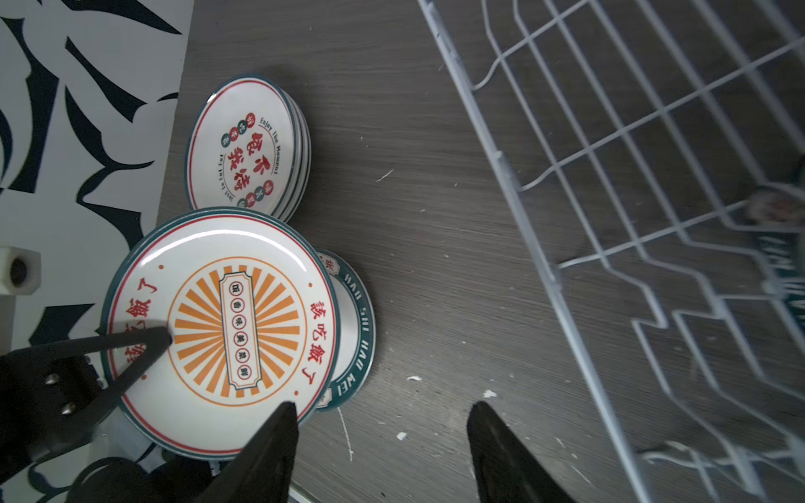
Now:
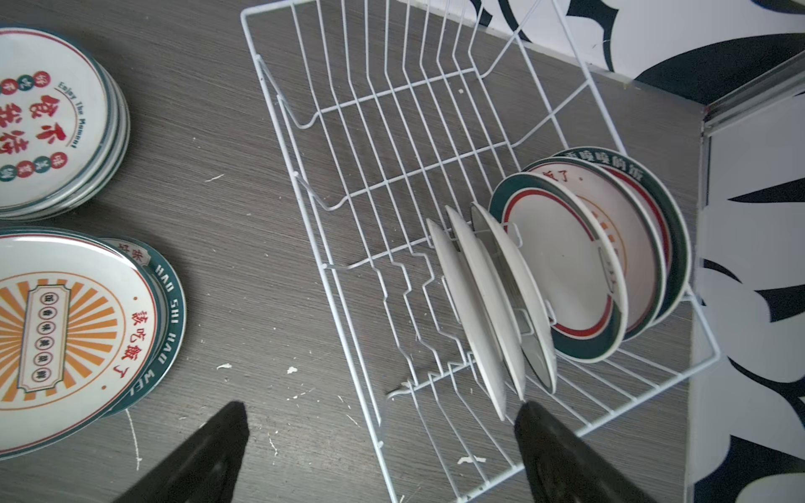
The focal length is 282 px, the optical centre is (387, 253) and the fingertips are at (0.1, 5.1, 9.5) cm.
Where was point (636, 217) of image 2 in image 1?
out of view
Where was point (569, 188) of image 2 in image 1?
out of view
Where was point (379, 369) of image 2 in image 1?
[622, 413]
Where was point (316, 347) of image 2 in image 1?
[519, 370]
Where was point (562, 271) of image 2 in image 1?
out of view
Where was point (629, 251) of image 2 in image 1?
out of view
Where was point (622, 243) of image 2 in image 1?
out of view
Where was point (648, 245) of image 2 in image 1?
out of view
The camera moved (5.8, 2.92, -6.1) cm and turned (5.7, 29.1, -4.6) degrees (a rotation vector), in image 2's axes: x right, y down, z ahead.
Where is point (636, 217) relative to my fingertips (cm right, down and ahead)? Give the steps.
In image 1: out of view, so can't triangulate
Depth by eye ≈ 21.4 cm
Right of the camera ≈ 19.0 cm
Down from the camera ≈ -2.6 cm
Offset = (right, down, depth) − fingertips = (19.0, -2.6, 21.4) − (0.1, 5.1, 9.5) = (18.9, -7.7, 11.9) cm
Is that point where the fingertips would close? no
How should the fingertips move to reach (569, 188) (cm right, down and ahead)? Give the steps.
In image 1: out of view, so can't triangulate
Depth by eye ≈ 25.6 cm
Right of the camera ≈ 16.6 cm
Down from the camera ≈ -5.6 cm
Offset = (right, down, depth) − fingertips = (16.6, -5.6, 25.6) − (0.1, 5.1, 9.5) = (16.5, -10.7, 16.1) cm
Is that point where the fingertips would close? no
